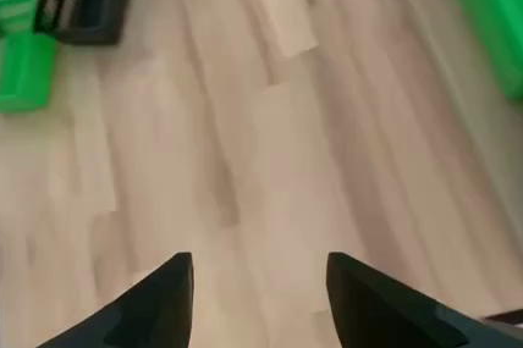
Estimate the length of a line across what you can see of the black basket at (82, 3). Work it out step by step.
Physical size ~ 11.7 cm
Opposite edges: (37, 10), (125, 10)
Size in the image = 125 - 37 = 88 px
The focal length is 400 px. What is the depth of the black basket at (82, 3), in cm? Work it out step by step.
Depth = focal length * physical size / size in the image = 400 * 11.7 / 88 = 53.2 cm
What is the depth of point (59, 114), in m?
0.531
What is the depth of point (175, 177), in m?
0.455
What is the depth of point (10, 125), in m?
0.556
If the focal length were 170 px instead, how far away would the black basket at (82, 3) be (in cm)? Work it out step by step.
Depth = focal length * physical size / size in the image = 170 * 11.7 / 88 = 22.6 cm
